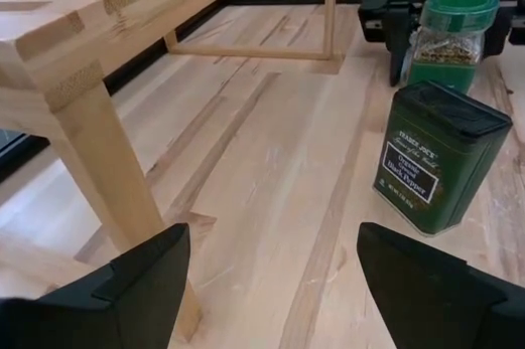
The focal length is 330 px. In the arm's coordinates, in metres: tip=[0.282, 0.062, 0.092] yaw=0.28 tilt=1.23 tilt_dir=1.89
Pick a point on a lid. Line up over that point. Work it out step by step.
Lid: at (449, 15)
Where the gripper would land: below the picture
Gap right in the picture ≈ 0.137 m
Gap up in the picture ≈ 0.170 m
Picture right, in the arm's axes = (cos(yaw), sin(yaw)) = (cos(0.28), sin(0.28)) = (0.961, 0.276)
Picture up, in the arm's axes = (-sin(yaw), cos(yaw)) = (-0.276, 0.961)
Move = gap right × picture right + gap up × picture up = 0.137 × (0.961, 0.276) + 0.170 × (-0.276, 0.961) = (0.085, 0.201) m
Target = tip + move = (0.282, 0.062) + (0.085, 0.201) = (0.367, 0.263) m
Distance to move = √(0.085² + 0.201²) = 0.218 m
Lined up already (within 0.02 m)? 0.218 ≥ 0.02, so no
